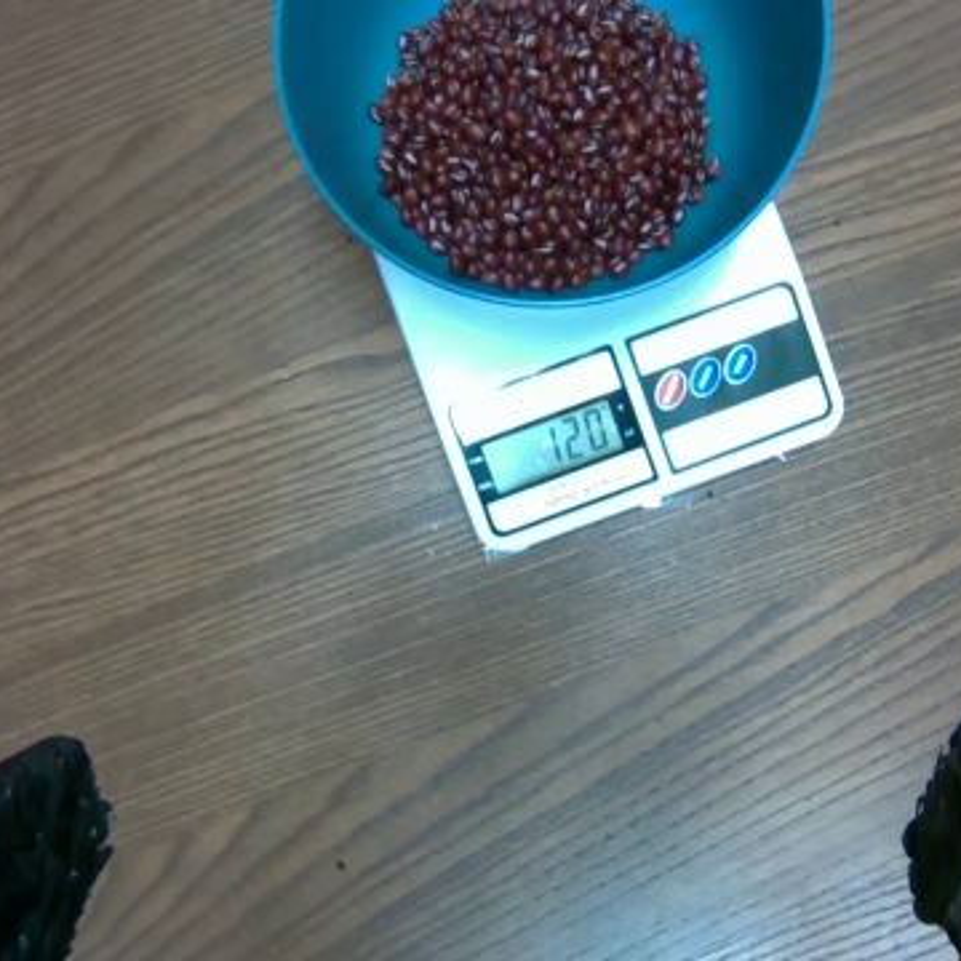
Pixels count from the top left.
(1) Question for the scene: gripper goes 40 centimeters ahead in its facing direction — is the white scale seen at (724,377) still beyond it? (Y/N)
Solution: N
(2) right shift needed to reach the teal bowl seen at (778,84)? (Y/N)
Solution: Y
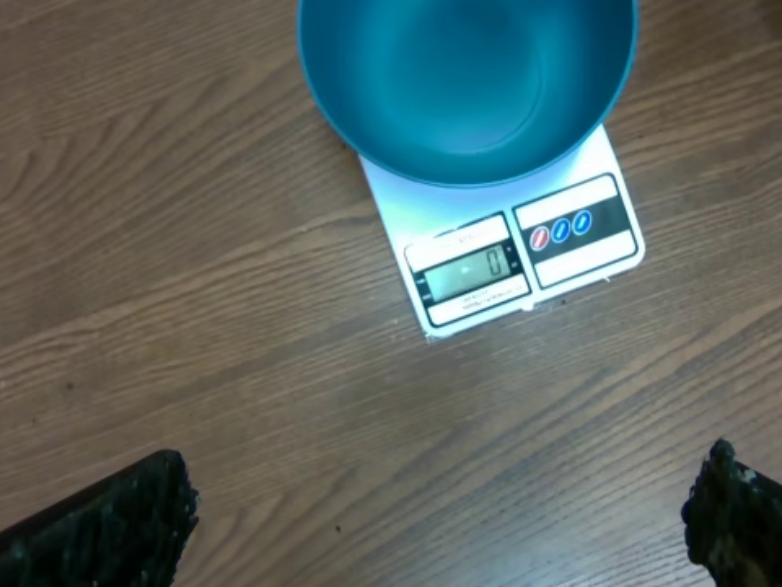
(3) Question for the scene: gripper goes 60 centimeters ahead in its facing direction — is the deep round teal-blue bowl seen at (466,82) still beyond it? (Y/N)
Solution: N
